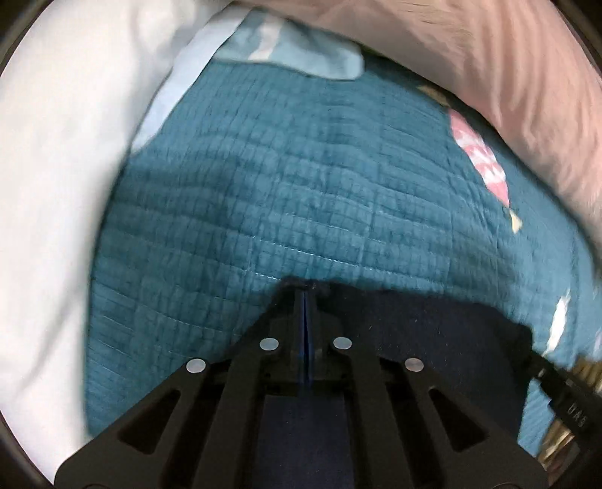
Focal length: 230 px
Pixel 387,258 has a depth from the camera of 14.7 centimetres.
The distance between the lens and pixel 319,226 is 14.5 centimetres.
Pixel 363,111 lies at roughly 16.7 centimetres from the camera.
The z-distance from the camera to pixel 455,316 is 14.4 centimetres.
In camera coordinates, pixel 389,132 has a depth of 16.6 centimetres.
